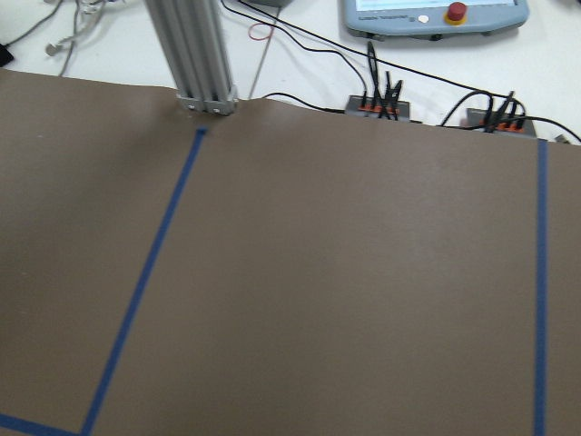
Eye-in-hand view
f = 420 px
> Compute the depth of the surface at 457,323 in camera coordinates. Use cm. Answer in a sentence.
I'd say 40.8 cm.
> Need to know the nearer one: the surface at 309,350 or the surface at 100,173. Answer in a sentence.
The surface at 309,350 is closest.
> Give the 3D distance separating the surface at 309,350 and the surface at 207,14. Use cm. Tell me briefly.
Around 34.0 cm, point to point.
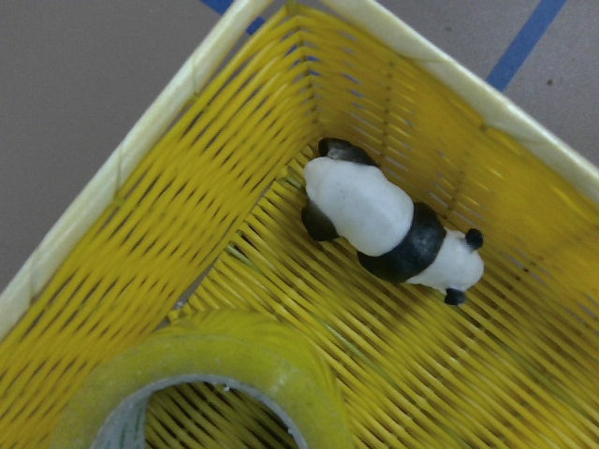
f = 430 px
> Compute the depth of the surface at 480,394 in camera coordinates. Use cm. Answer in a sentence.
I'd say 19.8 cm.
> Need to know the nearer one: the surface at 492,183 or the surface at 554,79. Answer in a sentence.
The surface at 492,183 is closest.
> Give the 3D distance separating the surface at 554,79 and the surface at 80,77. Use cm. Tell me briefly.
Around 23.4 cm, point to point.
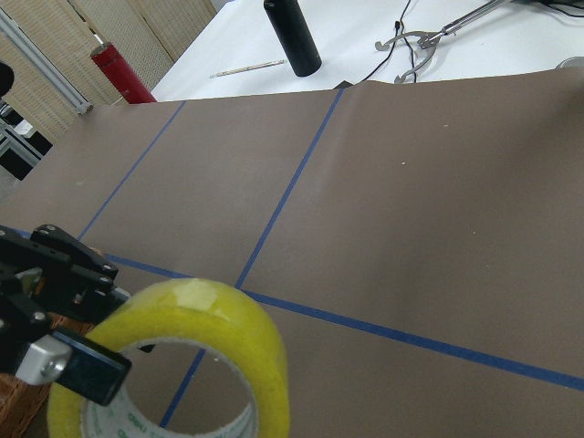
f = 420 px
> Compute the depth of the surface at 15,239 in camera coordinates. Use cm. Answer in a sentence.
I'd say 23.4 cm.
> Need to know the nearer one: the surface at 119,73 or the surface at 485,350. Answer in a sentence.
The surface at 485,350 is closest.
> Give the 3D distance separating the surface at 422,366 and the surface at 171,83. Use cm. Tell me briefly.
Around 118.6 cm, point to point.
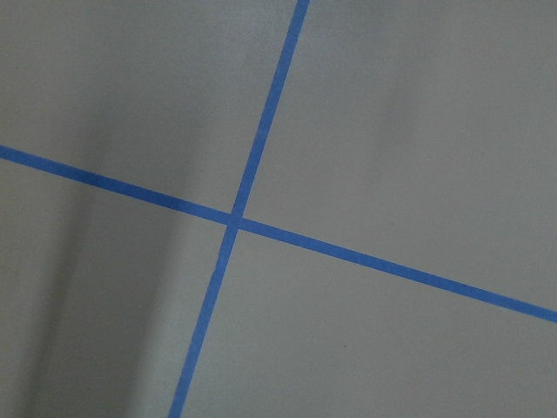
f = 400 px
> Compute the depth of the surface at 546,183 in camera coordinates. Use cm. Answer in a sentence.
I'd say 37.2 cm.
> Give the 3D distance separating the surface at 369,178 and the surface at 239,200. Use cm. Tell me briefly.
Around 11.6 cm, point to point.
